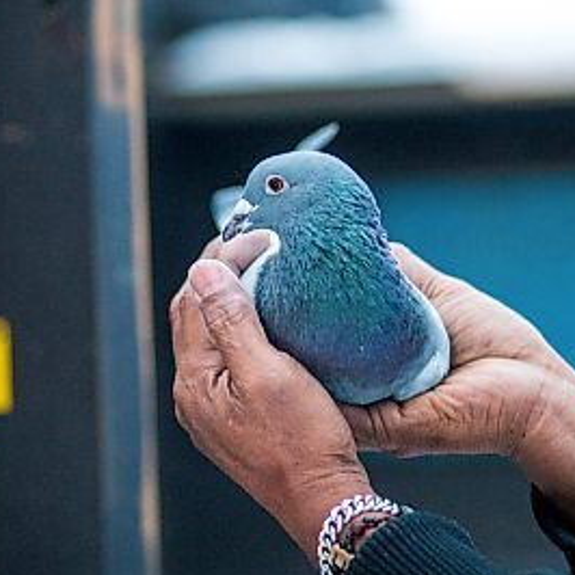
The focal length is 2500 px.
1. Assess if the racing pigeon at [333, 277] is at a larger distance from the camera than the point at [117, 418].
No
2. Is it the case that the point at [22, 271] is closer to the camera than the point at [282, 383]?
No
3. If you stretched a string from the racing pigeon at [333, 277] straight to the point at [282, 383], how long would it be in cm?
6
